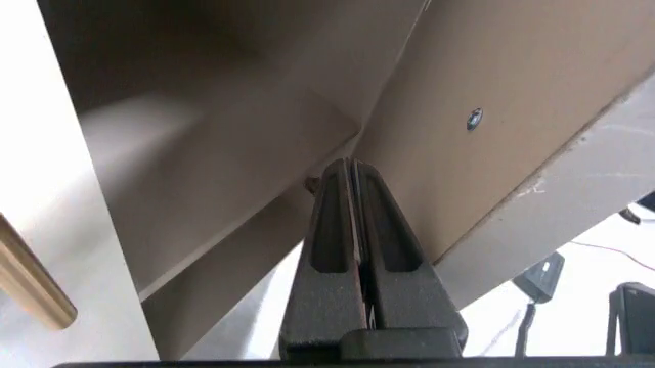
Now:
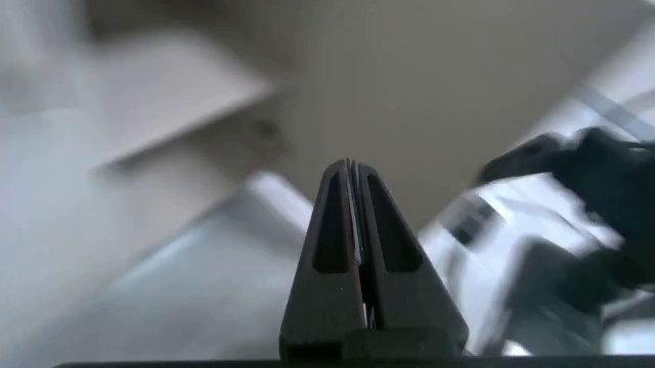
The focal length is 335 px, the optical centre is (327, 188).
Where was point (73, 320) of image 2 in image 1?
out of view
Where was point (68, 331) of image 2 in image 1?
out of view
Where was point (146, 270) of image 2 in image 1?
out of view
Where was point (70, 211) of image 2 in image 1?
out of view
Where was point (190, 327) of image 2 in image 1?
out of view
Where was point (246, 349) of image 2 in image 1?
out of view
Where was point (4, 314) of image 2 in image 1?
out of view
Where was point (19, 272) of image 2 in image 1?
out of view
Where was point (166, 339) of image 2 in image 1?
out of view
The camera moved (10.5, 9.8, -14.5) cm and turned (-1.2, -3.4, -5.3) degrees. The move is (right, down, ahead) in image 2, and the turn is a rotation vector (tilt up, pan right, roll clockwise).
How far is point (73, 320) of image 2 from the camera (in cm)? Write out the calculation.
In image 1: out of view, so can't triangulate
Estimated depth ≈ 62.7 cm
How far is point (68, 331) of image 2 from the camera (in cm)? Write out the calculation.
In image 1: out of view, so can't triangulate
Estimated depth ≈ 61.7 cm
